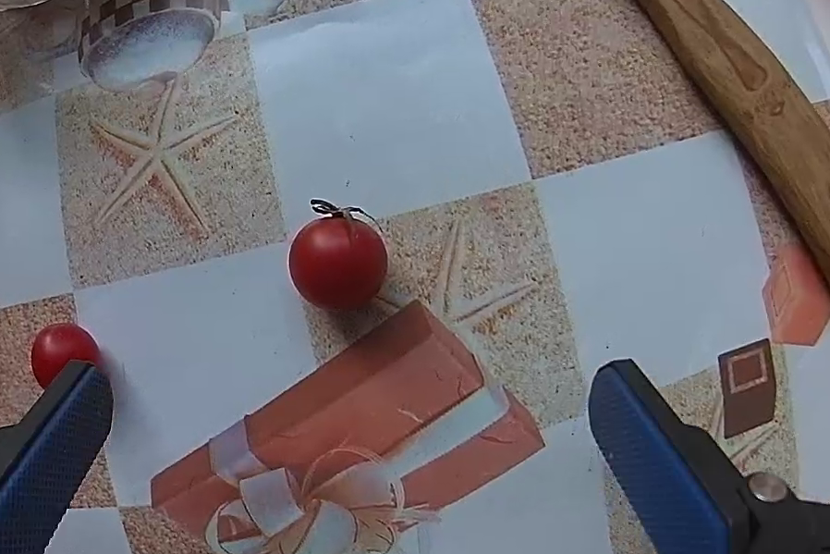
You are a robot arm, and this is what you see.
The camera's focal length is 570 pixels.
The real-world width of the red cherry tomato @ (339, 255) is close to 23 millimetres.
The camera sees the red cherry tomato @ (339, 255) at a depth of 127 millimetres.
